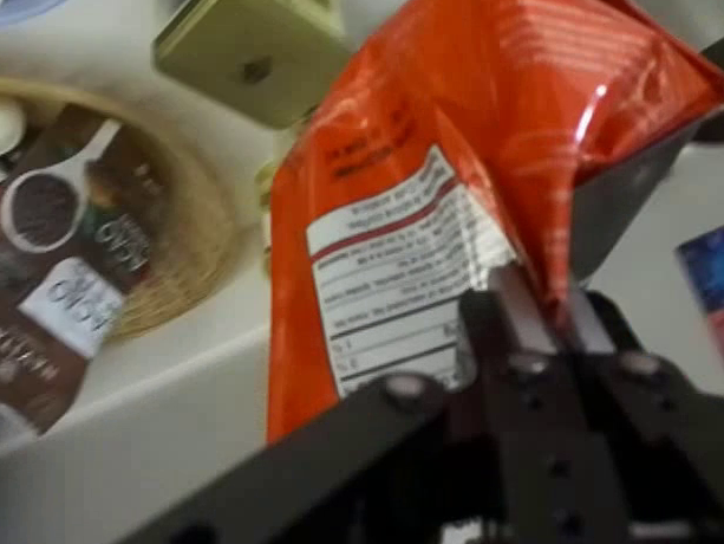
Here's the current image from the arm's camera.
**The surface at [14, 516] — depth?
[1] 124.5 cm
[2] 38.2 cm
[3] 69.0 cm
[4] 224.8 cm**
[3]

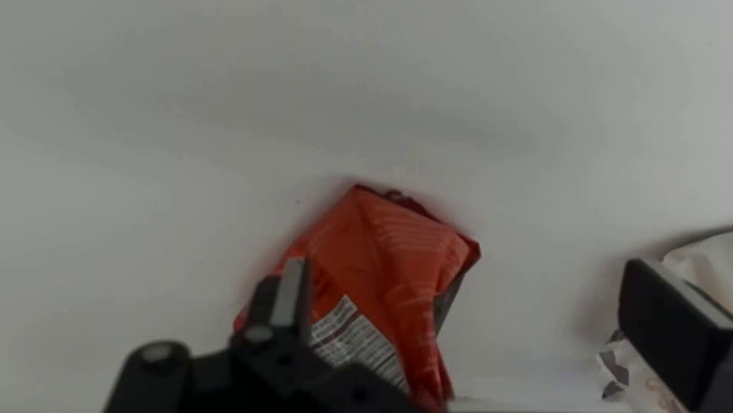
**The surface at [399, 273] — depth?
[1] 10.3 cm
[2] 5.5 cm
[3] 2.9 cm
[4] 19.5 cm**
[4]

